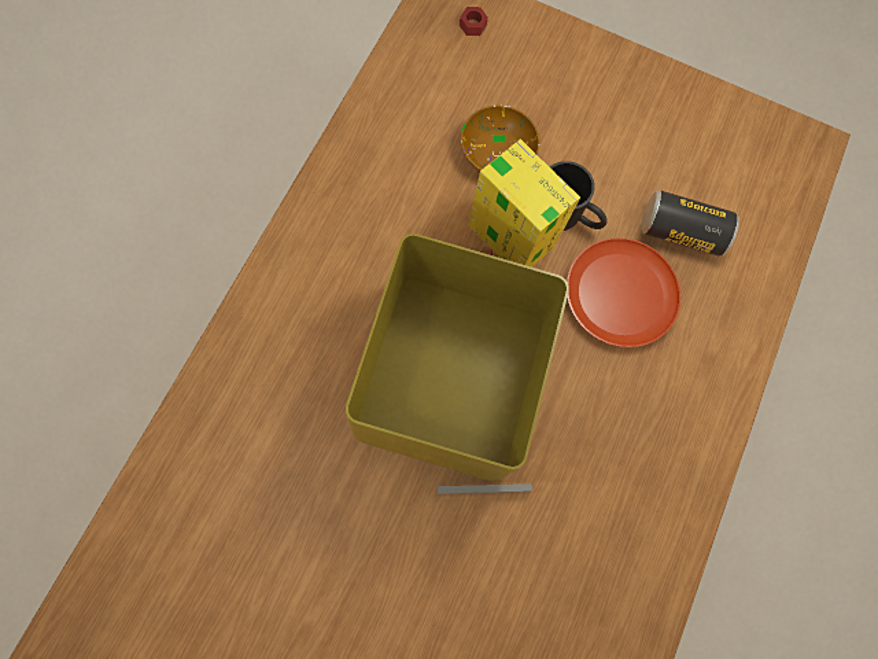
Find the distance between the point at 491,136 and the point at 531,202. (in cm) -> 25.1 cm
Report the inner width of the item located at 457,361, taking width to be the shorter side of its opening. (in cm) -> 20.8 cm
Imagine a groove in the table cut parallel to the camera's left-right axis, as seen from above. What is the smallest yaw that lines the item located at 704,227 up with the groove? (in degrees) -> 17 deg
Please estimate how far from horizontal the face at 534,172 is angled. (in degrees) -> 0 deg
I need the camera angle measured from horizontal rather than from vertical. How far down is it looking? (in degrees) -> 73 deg
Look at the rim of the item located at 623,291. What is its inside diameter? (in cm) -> 16.1 cm
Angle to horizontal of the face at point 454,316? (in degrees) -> 0 deg
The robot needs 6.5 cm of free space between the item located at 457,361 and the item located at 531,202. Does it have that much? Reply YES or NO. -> NO
